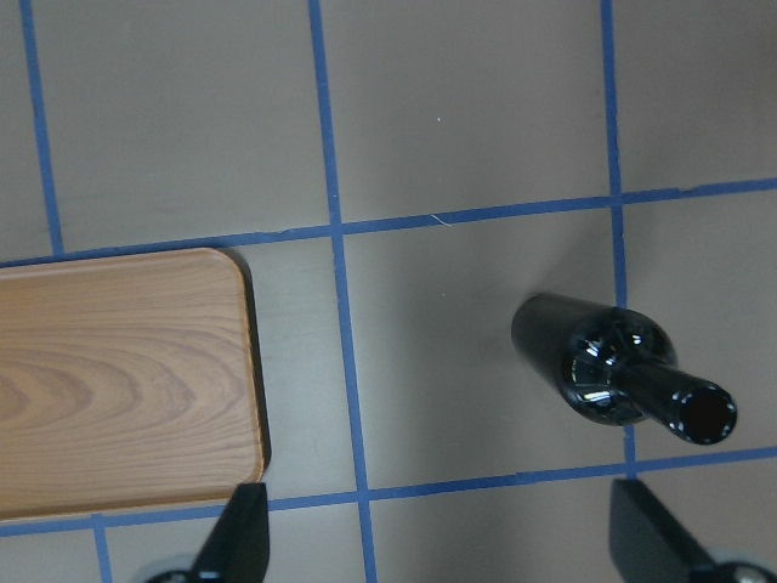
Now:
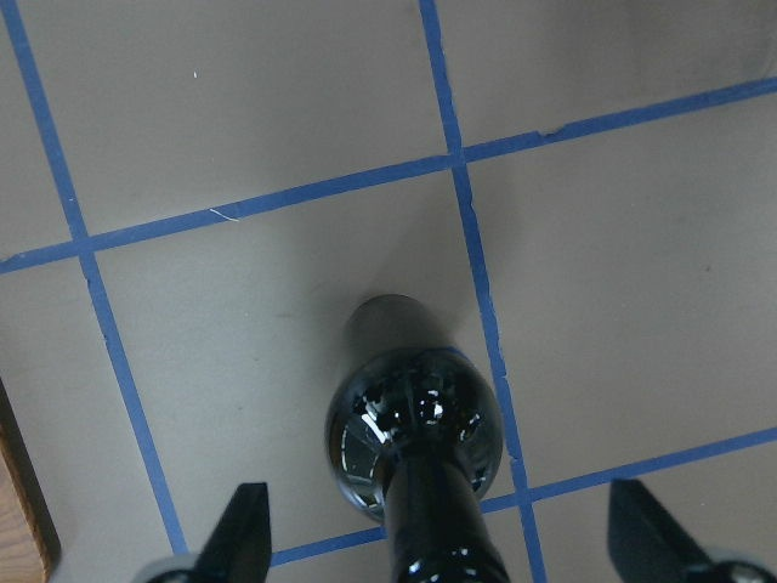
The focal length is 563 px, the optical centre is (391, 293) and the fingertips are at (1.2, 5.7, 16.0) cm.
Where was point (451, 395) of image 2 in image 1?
[646, 339]
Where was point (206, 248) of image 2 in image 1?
[423, 242]
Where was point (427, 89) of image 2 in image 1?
[602, 149]
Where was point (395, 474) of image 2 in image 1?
[626, 376]
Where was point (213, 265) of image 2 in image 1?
[425, 255]
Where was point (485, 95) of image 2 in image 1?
[642, 157]
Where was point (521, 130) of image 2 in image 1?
[665, 185]
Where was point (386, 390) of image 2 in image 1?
[601, 334]
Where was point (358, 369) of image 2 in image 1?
[572, 325]
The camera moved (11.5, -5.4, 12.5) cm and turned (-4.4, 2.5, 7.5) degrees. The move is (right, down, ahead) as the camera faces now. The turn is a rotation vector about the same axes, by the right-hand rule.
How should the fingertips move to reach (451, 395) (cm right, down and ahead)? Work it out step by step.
Same point in image 1: (646, 339)
Lens distortion: small
Corrected for the turn = (646, 339) rotated by (4.4, -2.5, -7.5) degrees = (618, 264)
Parallax in x = 618 - 451 = 167 px
Pixels from centre = 618 - 391 = 227 px
Depth = (focal length · move right - pixels from centre · move ahead) / parallax = (563 · 11.5 - 227 · 12.5) / 167 = (6474.5 - 2837.5) / 167 = 3637 / 167 = 21.8 cm
Right of the camera = (x - centre x) · depth / focal length = (451 - 391) · 21.8 / 563 = 2.3 cm
Down from the camera = (y - centre y) · depth / focal length = (395 - 293) · 21.8 / 563 = 3.9 cm
From the fingertips = (right, down, depth) - fingertips = (2.3, 3.9, 21.8) - (1.2, 5.7, 16.0) = (1.1, -1.8, 5.8) cm
Is that point where the fingertips would close? no
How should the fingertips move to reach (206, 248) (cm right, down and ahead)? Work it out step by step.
Same point in image 1: (423, 242)
Lens distortion: small
Corrected for the turn = (423, 242) rotated by (4.4, -2.5, -7.5) degrees = (389, 196)
Parallax in x = 389 - 206 = 183 px
Pixels from centre = 389 - 391 = -2 px
Depth = (focal length · move right - pixels from centre · move ahead) / parallax = (563 · 11.5 - (-2) · 12.5) / 183 = (6474.5 - (-25)) / 183 = 6499.5 / 183 = 35.5 cm
Right of the camera = (x - centre x) · depth / focal length = (206 - 391) · 35.5 / 563 = -11.7 cm
Down from the camera = (y - centre y) · depth / focal length = (248 - 293) · 35.5 / 563 = -2.8 cm
From the fingertips = (right, down, depth) - fingertips = (-11.7, -2.8, 35.5) - (1.2, 5.7, 16.0) = (-12.9, -8.5, 19.5) cm
Is that point where the fingertips would close? no
